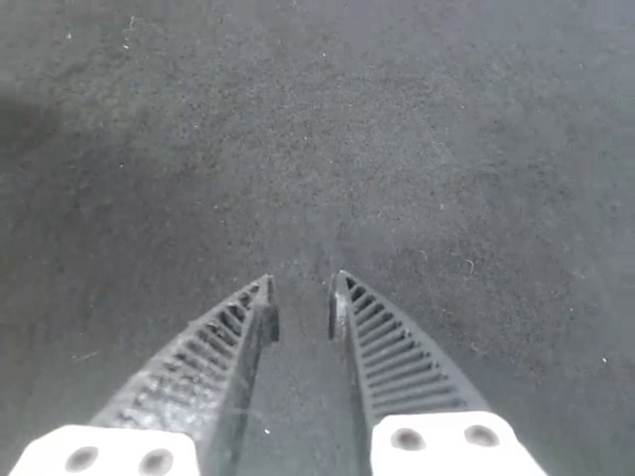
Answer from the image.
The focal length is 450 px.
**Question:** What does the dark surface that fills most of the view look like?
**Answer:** It is a dull dark grey with tiny pale specks and bits of lint scattered over it.

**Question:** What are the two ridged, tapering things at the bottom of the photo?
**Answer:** They are the fingers of a gripper.

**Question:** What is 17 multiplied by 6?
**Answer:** 17 multiplied by 6 is 102.

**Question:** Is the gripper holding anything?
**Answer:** No, there is nothing between its fingers.

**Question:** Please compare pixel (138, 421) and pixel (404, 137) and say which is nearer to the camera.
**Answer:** pixel (138, 421)

